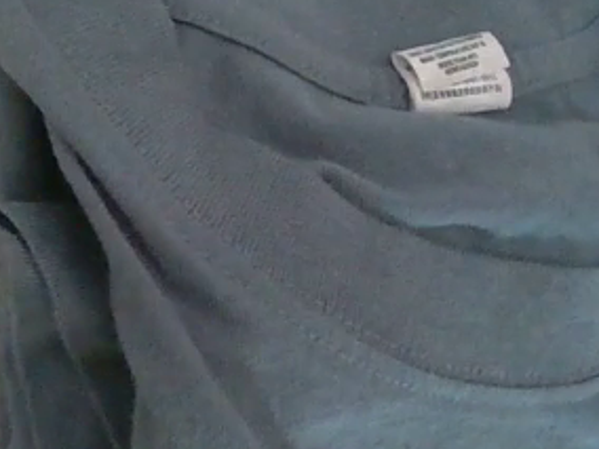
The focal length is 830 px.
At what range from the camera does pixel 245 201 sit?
15.1 cm

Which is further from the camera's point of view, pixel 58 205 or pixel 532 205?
pixel 532 205

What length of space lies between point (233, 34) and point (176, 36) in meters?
0.012

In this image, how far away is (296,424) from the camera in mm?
147

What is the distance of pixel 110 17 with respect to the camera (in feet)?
0.488

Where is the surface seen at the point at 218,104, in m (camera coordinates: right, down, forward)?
(-0.016, -0.023, 0.157)

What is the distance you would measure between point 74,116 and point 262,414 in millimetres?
62

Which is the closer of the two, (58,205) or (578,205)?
(58,205)

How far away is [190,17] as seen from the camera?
0.509 feet

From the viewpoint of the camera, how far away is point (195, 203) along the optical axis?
0.147 m

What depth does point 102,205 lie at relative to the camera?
0.143 m

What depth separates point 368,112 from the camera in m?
0.170

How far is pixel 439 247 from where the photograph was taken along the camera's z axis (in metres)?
0.164

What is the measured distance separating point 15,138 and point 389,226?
2.90 inches

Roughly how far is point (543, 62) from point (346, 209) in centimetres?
7.7

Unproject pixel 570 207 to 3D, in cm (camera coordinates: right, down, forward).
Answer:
(5.7, -0.3, 18.7)

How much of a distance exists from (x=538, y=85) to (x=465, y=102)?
0.025 m

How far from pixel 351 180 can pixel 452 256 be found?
0.025m

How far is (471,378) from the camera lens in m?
0.163

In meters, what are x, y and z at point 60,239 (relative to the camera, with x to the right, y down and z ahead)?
(-0.045, 0.003, 0.153)
